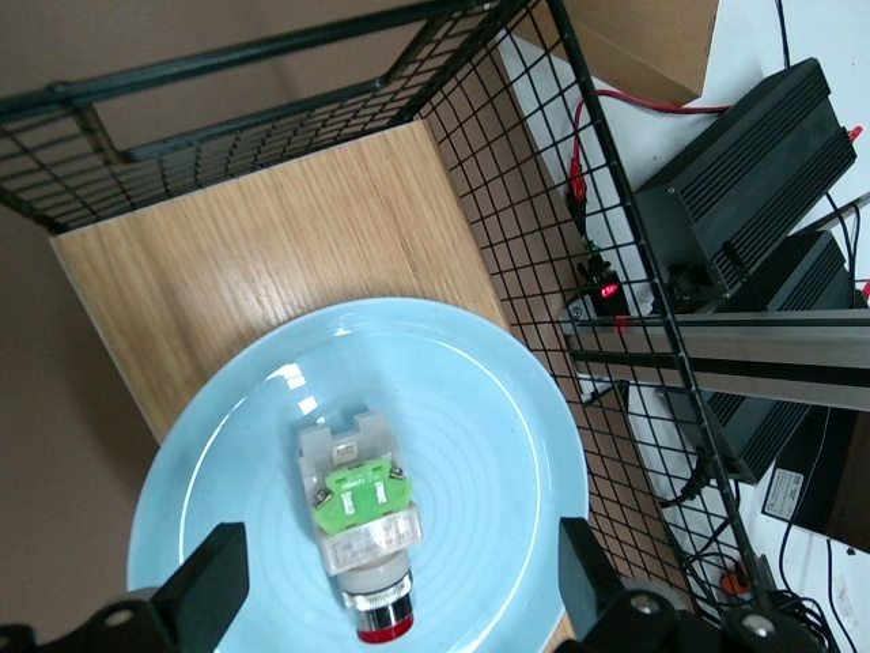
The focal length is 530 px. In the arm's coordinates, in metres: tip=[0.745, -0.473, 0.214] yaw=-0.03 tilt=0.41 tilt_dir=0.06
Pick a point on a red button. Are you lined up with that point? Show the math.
Red button: at (358, 525)
Going straight down, the gripper lands at: (381, 503)
Gap right in the picture ≈ -0.009 m
Gap up in the picture ≈ -0.006 m
Picture right, in the arm's axes = (cos(yaw), sin(yaw)) = (cos(-0.03), sin(-0.03)) = (1.000, -0.030)
Picture up, in the arm's axes = (-sin(yaw), cos(yaw)) = (0.030, 1.000)
Move = gap right × picture right + gap up × picture up = -0.009 × (1.000, -0.030) + (-0.006) × (0.030, 1.000) = (-0.009, -0.006) m
Target = tip + move = (0.745, -0.473) + (-0.009, -0.006) = (0.736, -0.479) m
Distance to move = √((-0.009)² + (-0.006)²) = 0.011 m
Lined up (within 0.02 m)? 0.011 < 0.02, so yes
